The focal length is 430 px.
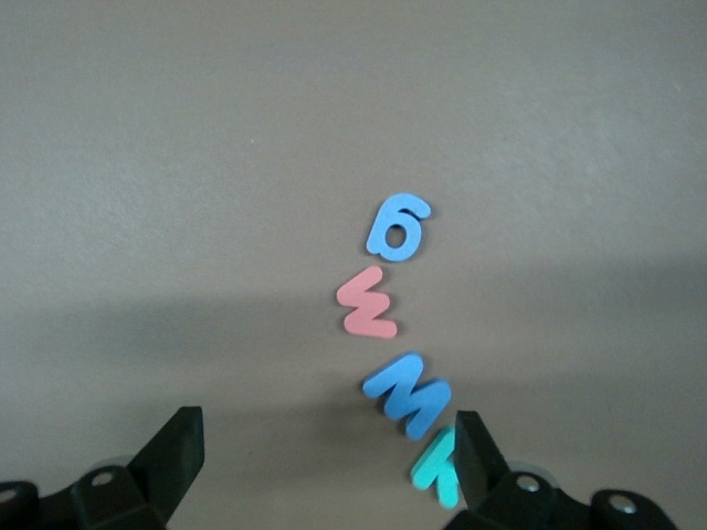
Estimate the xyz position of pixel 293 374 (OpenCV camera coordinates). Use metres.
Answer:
(-0.032, 0.053, 0.217)

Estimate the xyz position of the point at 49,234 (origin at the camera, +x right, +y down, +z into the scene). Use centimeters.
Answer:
(-16.0, -1.8, 22.0)

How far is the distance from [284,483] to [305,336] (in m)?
0.078

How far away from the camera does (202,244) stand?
0.708ft

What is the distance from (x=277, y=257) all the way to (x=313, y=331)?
41 mm

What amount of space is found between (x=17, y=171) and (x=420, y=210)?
8.17 inches

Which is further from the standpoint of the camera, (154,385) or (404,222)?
(154,385)

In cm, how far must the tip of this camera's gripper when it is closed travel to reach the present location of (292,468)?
7.3

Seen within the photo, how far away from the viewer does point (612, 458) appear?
20.9 centimetres

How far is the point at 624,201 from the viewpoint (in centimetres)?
20.2

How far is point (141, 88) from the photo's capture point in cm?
21.3

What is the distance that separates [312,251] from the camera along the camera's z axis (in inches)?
8.37

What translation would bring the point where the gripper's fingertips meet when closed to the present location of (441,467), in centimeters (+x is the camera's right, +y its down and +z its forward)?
(5.1, 3.4, 4.4)

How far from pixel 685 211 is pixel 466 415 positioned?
0.152 meters

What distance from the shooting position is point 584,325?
0.206 meters

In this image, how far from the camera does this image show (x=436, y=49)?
0.666ft

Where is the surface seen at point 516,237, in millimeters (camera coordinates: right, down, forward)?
(77, -15, 206)

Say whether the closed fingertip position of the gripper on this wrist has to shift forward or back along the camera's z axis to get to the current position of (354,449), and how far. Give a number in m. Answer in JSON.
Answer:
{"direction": "forward", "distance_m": 0.053}

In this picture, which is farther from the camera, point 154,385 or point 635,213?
point 154,385

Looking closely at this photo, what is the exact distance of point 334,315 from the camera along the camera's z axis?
0.701ft

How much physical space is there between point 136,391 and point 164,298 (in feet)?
0.170

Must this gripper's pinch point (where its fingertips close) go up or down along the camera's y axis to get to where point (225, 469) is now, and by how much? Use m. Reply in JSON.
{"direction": "down", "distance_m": 0.042}

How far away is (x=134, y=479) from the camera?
105 millimetres

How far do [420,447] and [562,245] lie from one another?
4.80 inches
